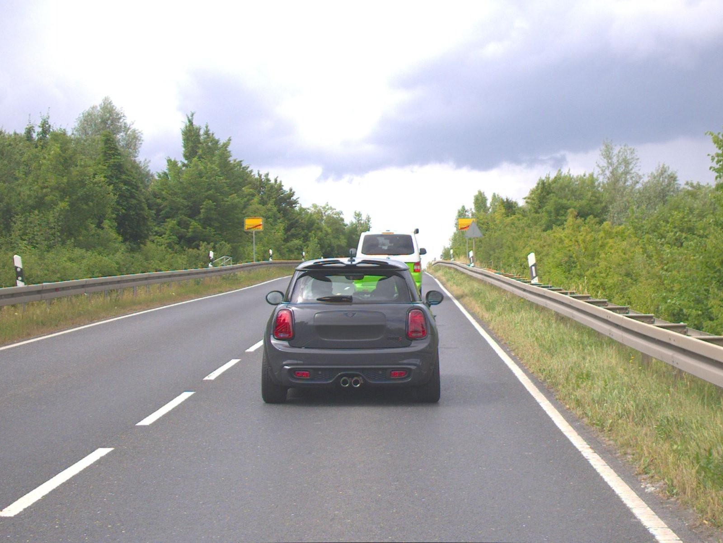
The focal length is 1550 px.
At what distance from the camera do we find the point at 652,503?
9376mm

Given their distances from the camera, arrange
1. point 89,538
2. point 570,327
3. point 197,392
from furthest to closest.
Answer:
1. point 570,327
2. point 197,392
3. point 89,538

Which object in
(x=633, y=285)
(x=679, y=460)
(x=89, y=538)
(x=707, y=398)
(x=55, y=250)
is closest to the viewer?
(x=89, y=538)

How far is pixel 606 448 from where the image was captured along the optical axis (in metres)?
11.9

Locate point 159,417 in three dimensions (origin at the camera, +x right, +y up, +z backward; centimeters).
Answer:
(-181, -130, -1390)

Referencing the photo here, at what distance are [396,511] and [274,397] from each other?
221 inches

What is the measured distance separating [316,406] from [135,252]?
3444 cm

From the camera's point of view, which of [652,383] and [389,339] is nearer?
[389,339]

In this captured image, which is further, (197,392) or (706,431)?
(197,392)

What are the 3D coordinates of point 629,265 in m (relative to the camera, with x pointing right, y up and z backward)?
(6.03, 0.13, -34.73)

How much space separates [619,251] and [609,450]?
96.7ft

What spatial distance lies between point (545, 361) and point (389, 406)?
5.45 metres

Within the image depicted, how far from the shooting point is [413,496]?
9588 millimetres

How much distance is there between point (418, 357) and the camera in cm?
1423

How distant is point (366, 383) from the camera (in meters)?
14.9

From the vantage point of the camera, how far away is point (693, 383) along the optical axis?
13978mm

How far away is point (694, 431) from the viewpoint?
35.7 ft

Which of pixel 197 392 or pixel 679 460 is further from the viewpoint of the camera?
pixel 197 392

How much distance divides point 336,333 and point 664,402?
309 centimetres

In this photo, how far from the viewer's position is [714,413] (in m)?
11.9

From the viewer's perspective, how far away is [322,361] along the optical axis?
14283mm

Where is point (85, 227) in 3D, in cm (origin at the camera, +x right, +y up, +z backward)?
(-899, 141, -5048)

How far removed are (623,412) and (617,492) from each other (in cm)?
344
